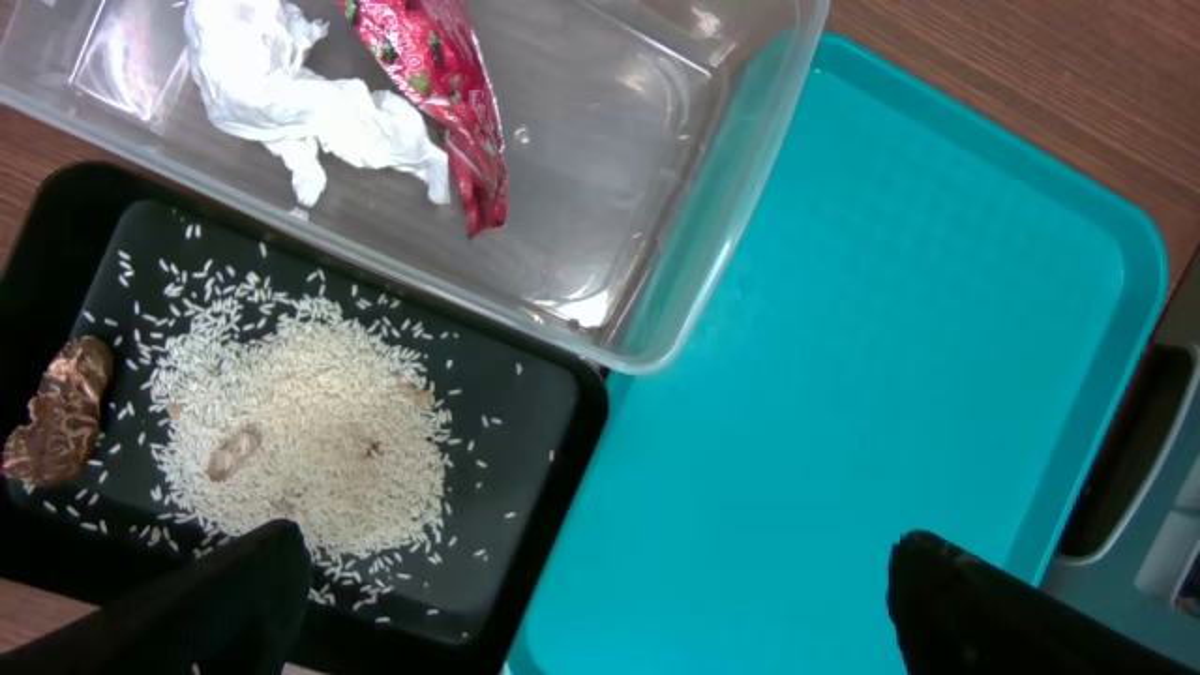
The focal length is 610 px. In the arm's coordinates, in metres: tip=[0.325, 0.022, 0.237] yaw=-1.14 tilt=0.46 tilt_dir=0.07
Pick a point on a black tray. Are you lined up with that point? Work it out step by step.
Black tray: at (94, 216)
Where the gripper would land: (525, 387)
Offset right in the image ≈ -0.205 m
Offset up in the image ≈ 0.083 m
Image right, in the arm's axes = (cos(yaw), sin(yaw)) = (cos(-1.14), sin(-1.14)) = (0.418, -0.909)
Image up, in the arm's axes = (-sin(yaw), cos(yaw)) = (0.909, 0.418)
Move = offset right × image right + offset up × image up = -0.205 × (0.418, -0.909) + 0.083 × (0.909, 0.418) = (-0.010, 0.221) m
Goal = tip + move = (0.325, 0.022) + (-0.010, 0.221) = (0.315, 0.243) m
Length of the move = √((-0.010)² + 0.221²) = 0.221 m
Lined up (within 0.02 m)? 0.221 ≥ 0.02, so no
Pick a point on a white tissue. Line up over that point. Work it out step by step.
White tissue: at (306, 113)
Where the gripper would land: (525, 387)
Offset right in the image ≈ -0.103 m
Offset up in the image ≈ 0.130 m
Image right, in the arm's axes = (cos(yaw), sin(yaw)) = (cos(-1.14), sin(-1.14)) = (0.418, -0.909)
Image up, in the arm's axes = (-sin(yaw), cos(yaw)) = (0.909, 0.418)
Move = offset right × image right + offset up × image up = -0.103 × (0.418, -0.909) + 0.130 × (0.909, 0.418) = (0.075, 0.148) m
Goal = tip + move = (0.325, 0.022) + (0.075, 0.148) = (0.400, 0.170) m
Length of the move = √(0.075² + 0.148²) = 0.166 m
Lined up before moving (within 0.02 m)? 0.166 ≥ 0.02, so no
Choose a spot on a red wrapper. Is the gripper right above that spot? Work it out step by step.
Red wrapper: at (415, 30)
Where the gripper would land: (525, 387)
Offset right in the image ≈ -0.056 m
Offset up in the image ≈ 0.171 m
Image right, in the arm's axes = (cos(yaw), sin(yaw)) = (cos(-1.14), sin(-1.14)) = (0.418, -0.909)
Image up, in the arm's axes = (-sin(yaw), cos(yaw)) = (0.909, 0.418)
Move = offset right × image right + offset up × image up = -0.056 × (0.418, -0.909) + 0.171 × (0.909, 0.418) = (0.132, 0.122) m
Goal = tip + move = (0.325, 0.022) + (0.132, 0.122) = (0.457, 0.144) m
Length of the move = √(0.132² + 0.122²) = 0.180 m
Lined up (within 0.02 m)? 0.180 ≥ 0.02, so no
